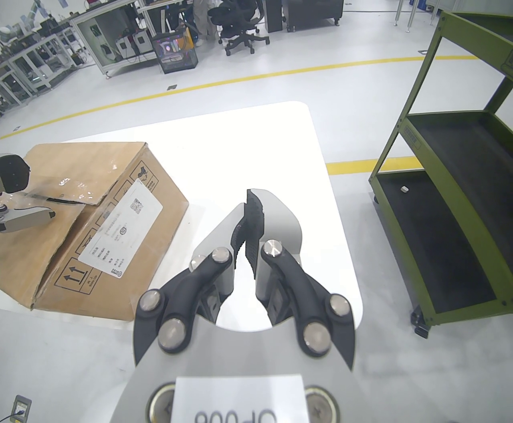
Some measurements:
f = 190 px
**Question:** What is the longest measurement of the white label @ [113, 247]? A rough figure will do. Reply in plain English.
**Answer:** Looks like 12 cm.

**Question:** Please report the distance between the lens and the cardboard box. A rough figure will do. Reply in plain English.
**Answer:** The camera is 24 cm from the cardboard box.

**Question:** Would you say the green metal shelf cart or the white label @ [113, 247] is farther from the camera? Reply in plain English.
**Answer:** The green metal shelf cart is farther.

